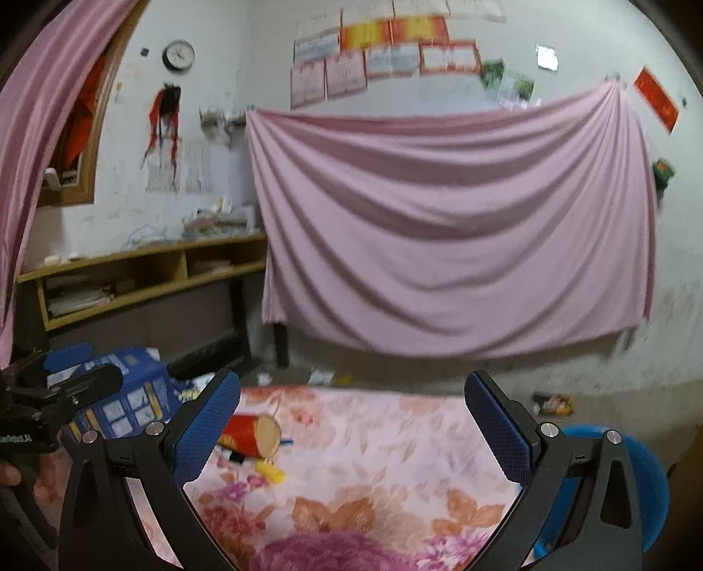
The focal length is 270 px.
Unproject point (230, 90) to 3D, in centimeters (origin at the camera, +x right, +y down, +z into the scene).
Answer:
(-70.5, -121.0, 116.6)

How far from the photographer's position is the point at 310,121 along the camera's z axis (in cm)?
101.2

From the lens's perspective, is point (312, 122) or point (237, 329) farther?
point (237, 329)

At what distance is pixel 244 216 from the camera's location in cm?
118.6

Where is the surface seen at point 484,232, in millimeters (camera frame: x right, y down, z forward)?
(506, -223, 897)

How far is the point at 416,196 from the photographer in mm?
955

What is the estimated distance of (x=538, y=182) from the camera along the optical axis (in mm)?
764

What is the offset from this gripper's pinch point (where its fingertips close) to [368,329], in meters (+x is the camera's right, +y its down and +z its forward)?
(0.081, 0.111, 0.942)

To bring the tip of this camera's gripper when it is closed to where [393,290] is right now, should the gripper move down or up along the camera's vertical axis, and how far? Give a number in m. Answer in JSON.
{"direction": "up", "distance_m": 0.047}

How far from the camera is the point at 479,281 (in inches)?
36.61

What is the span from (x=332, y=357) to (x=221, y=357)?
610 mm

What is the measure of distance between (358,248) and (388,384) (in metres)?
0.655

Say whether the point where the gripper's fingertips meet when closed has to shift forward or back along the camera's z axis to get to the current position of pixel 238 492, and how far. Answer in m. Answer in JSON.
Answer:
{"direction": "forward", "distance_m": 0.053}

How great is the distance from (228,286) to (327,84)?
3.919 ft

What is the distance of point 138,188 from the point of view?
32.38 inches

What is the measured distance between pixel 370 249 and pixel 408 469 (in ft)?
2.922

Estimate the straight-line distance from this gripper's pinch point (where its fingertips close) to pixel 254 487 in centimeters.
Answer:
18.1

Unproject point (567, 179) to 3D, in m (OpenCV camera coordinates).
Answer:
(0.842, -0.435, 0.712)

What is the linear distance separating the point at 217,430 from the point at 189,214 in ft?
4.380

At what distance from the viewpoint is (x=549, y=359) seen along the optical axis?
36.16 inches

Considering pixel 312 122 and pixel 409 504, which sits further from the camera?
pixel 312 122

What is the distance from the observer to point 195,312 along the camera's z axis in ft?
3.983

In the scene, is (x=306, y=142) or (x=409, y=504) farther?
(x=306, y=142)

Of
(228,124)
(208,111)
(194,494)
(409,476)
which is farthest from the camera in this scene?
(228,124)

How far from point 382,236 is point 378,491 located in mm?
934

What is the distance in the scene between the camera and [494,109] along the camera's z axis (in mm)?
789

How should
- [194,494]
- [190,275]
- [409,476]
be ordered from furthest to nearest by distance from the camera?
[190,275] → [409,476] → [194,494]
